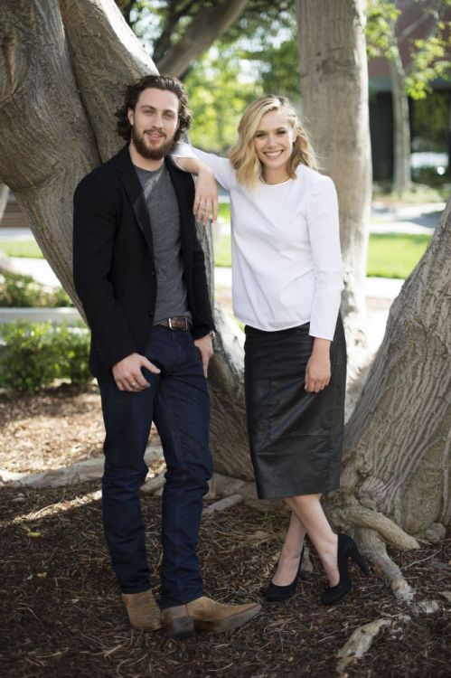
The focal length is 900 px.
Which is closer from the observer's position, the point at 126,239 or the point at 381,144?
the point at 126,239

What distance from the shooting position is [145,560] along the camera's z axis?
3598 mm

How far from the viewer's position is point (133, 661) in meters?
3.40

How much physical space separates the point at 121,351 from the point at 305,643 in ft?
4.49

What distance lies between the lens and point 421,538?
4379mm

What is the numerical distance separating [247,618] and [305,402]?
3.00 ft

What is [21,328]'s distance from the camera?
25.0ft

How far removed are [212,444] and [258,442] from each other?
3.53ft

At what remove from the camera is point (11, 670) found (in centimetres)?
330

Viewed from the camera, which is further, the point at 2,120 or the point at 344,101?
the point at 344,101

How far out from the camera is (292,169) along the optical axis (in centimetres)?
357

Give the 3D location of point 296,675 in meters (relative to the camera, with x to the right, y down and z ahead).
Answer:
(0.27, 1.26, 3.34)

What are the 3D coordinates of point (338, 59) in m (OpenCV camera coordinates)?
(0.72, -1.78, 5.71)

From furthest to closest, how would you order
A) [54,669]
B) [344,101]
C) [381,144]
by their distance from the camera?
1. [381,144]
2. [344,101]
3. [54,669]

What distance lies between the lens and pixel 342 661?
11.1 feet

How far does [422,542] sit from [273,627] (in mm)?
1035

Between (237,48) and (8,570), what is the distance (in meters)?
21.1

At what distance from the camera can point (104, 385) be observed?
350 centimetres

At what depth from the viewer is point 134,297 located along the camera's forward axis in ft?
11.2

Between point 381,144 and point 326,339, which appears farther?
point 381,144

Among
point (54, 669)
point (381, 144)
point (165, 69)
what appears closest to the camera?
point (54, 669)

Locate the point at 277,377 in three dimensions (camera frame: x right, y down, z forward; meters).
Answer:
(0.21, 0.16, 3.69)

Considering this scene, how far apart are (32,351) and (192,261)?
163 inches
